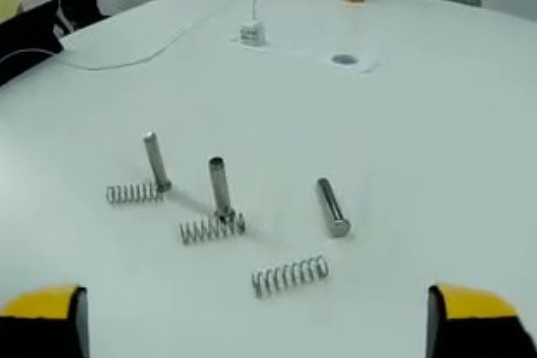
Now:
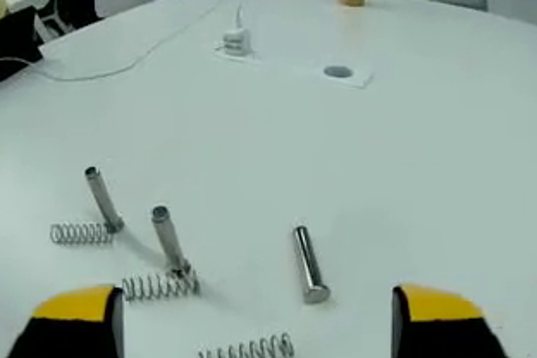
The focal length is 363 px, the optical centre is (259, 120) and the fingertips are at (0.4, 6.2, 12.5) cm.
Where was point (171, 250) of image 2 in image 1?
[220, 198]
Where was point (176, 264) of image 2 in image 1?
[224, 211]
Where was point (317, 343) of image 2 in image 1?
[344, 267]
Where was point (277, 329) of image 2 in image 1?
[314, 254]
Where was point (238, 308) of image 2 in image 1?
[278, 243]
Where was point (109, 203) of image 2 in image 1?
[161, 165]
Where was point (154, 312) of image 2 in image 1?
[206, 248]
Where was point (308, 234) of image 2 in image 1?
[330, 184]
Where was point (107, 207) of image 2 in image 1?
[159, 168]
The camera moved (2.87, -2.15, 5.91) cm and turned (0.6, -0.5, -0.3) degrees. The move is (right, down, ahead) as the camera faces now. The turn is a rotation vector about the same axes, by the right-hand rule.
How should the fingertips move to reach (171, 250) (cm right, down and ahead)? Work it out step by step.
Same point in image 1: (220, 198)
Lens distortion: too large to triangulate
Estimated depth ≈ 21.5 cm
Right of the camera ≈ -5.6 cm
Down from the camera ≈ 8.2 cm
Offset = (right, down, depth) − fingertips = (-5.6, 8.2, 21.5) − (0.4, 6.2, 12.5) = (-6.0, 2.0, 9.0) cm
If I closed now, would that point be between the fingertips? no
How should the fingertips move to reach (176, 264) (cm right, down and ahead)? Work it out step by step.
Same point in image 1: (224, 211)
Lens distortion: too large to triangulate
Estimated depth ≈ 22.3 cm
Right of the camera ≈ -5.5 cm
Down from the camera ≈ 9.5 cm
Offset = (right, down, depth) − fingertips = (-5.5, 9.5, 22.3) − (0.4, 6.2, 12.5) = (-5.9, 3.3, 9.8) cm
If I closed now, would that point be between the fingertips? no
